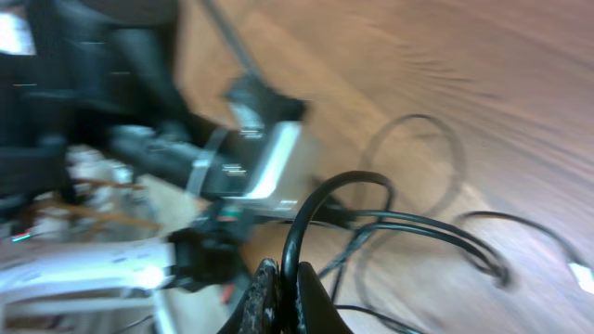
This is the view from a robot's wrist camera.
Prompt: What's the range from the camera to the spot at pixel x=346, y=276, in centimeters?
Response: About 46.3cm

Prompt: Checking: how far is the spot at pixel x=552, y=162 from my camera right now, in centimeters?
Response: About 36.9cm

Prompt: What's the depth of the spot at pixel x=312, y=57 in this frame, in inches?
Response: About 25.5in

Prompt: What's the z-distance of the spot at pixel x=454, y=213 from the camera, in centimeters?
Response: About 40.9cm

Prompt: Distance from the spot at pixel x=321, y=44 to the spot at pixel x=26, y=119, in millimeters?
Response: About 569mm

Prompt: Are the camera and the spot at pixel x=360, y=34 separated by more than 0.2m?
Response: Yep

